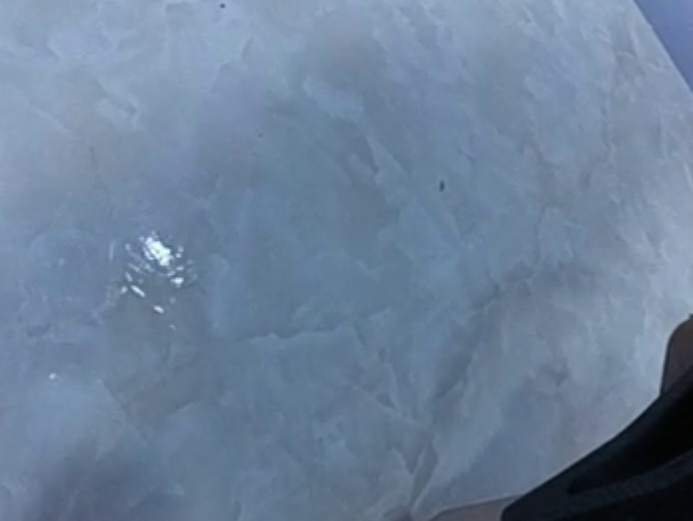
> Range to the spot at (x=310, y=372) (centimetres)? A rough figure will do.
20cm.
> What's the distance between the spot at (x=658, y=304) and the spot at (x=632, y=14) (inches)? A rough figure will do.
9in.
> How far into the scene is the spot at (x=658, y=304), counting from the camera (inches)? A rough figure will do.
13in.
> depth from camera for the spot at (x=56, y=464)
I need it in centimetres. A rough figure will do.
16cm.
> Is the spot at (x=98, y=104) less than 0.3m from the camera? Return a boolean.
True
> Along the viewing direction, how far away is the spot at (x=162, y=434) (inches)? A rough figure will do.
7in.
